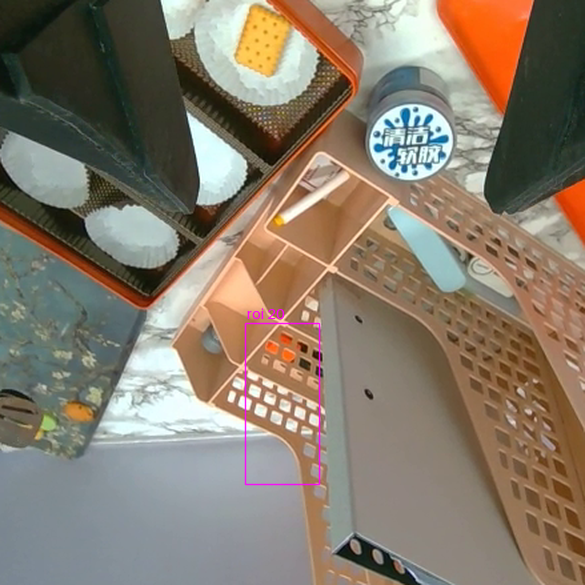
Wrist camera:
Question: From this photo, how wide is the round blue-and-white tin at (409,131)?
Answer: 6.0 centimetres

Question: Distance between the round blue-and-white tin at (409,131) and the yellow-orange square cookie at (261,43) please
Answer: 13.2 centimetres

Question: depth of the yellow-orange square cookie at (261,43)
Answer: 39.2 centimetres

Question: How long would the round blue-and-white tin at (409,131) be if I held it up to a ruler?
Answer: 8.7 centimetres

